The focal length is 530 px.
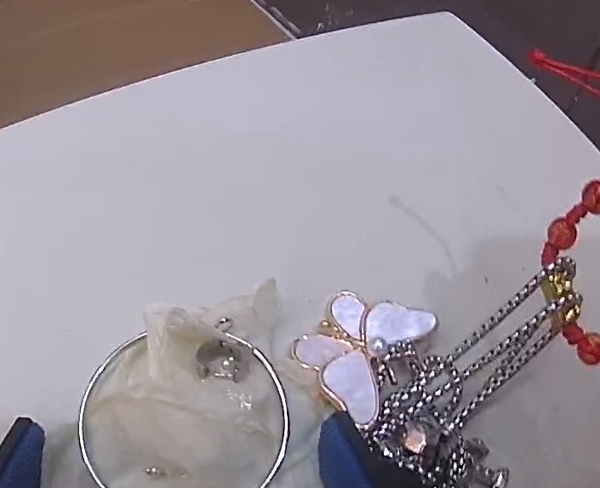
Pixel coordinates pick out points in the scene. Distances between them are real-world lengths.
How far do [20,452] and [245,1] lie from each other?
1.132 metres

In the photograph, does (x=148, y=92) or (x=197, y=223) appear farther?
(x=148, y=92)

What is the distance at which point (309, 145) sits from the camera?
0.180 meters

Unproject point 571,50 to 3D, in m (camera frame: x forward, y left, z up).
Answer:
(0.534, -0.333, 0.229)

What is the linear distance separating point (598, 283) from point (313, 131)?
0.388 feet

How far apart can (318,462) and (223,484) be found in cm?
2.4

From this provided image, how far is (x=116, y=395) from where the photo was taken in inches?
4.74

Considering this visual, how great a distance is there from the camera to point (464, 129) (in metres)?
0.200

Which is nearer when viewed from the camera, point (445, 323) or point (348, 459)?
point (348, 459)

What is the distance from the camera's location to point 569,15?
0.514m

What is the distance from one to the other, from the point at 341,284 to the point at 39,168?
104 millimetres

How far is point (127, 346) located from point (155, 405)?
0.018 meters

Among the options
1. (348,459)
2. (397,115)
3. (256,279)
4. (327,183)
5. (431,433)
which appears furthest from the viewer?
(397,115)

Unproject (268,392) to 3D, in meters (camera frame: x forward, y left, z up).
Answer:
(0.129, 0.007, -0.037)

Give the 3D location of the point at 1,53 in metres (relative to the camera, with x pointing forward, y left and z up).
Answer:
(0.867, 0.568, 0.396)

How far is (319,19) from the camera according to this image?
36.21 inches

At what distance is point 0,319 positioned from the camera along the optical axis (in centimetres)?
12.5

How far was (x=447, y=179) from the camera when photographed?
7.20 inches

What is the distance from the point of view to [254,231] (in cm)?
15.6

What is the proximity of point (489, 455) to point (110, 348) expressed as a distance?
4.21 inches

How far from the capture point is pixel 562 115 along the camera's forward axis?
22.1 centimetres

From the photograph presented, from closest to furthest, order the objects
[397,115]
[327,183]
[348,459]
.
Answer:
[348,459] → [327,183] → [397,115]

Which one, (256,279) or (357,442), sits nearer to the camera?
(357,442)
